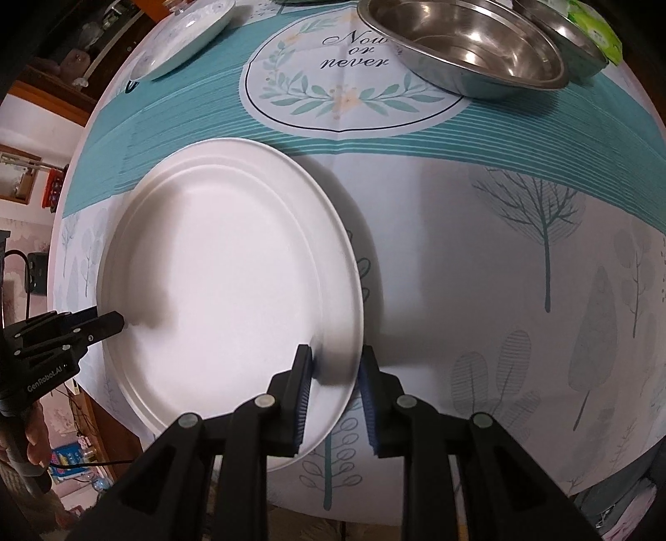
Q: Am I right that point x=294, y=426 is closer to the camera than point x=437, y=211, or not?
A: Yep.
Q: I need the actual distance from point x=351, y=136 to point x=539, y=184, not the on-screen one. (Unit: cm)
A: 12.5 centimeters.
Q: What's the depth to point x=351, y=136? (Unit: cm)
A: 13.6 centimeters.
Q: Find the depth of point x=501, y=357. (Unit: cm)
A: 11.6 centimeters.
Q: Can you tell how far point x=401, y=115 is from the camera? (Unit: cm)
A: 13.0 centimeters.
Q: How far off is point x=539, y=184 from whoever took this picture? (Unit: cm)
A: 11.1 centimeters.
Q: distance camera point x=444, y=267
(Unit: cm)
A: 12.4 centimeters.
